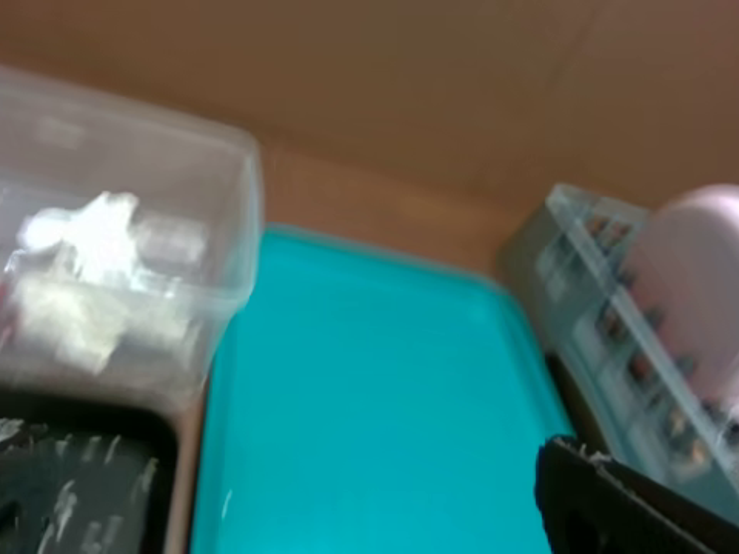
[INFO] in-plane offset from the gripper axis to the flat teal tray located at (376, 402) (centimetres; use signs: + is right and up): 6, -19
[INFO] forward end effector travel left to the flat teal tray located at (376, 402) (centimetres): 24
